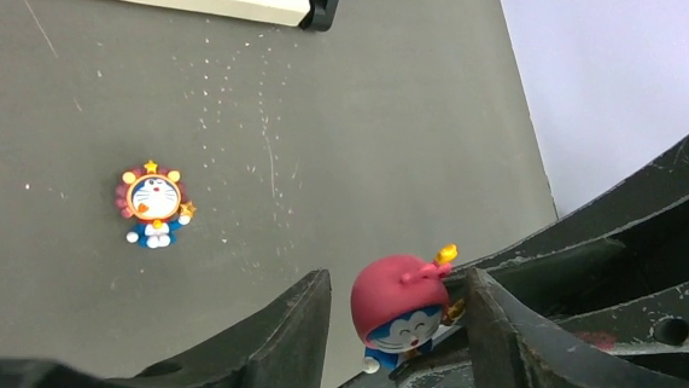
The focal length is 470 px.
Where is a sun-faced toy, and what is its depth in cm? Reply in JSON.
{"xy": [151, 197], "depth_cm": 26.5}
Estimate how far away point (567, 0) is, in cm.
60.6
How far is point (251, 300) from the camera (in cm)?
32.7
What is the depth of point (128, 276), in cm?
27.6
